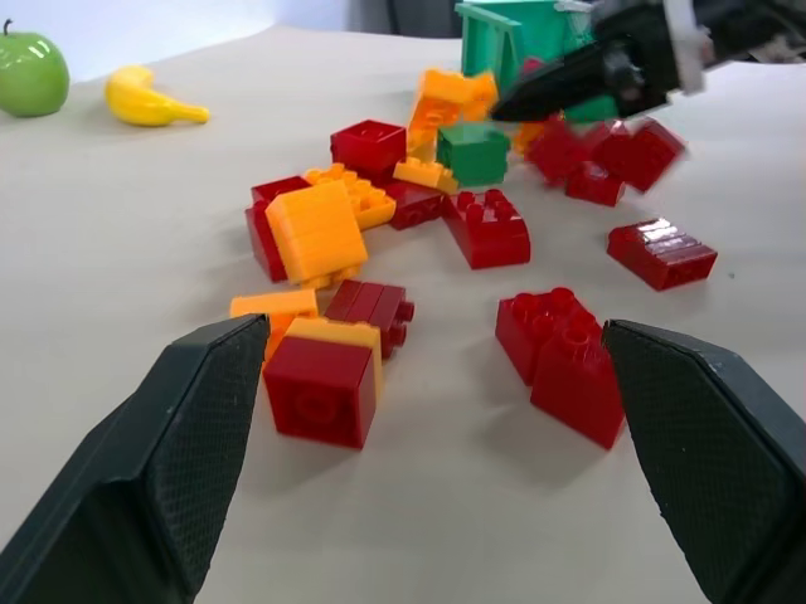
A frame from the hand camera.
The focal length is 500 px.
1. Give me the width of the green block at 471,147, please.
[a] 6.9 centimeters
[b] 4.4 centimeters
[b] 4.4 centimeters
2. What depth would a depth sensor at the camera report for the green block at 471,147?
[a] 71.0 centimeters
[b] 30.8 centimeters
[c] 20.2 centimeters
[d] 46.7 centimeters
[b] 30.8 centimeters
